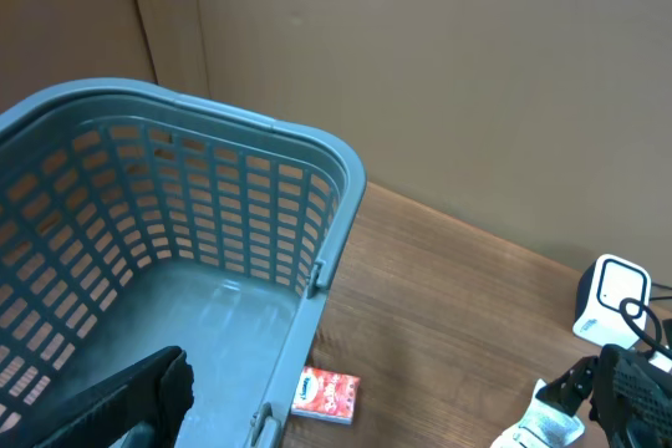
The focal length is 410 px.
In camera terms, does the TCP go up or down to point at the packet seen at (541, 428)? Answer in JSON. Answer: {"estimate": "down"}
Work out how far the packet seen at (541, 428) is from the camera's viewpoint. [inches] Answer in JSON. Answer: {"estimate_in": 16.7}
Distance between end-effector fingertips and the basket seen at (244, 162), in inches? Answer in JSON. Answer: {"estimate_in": 14.3}
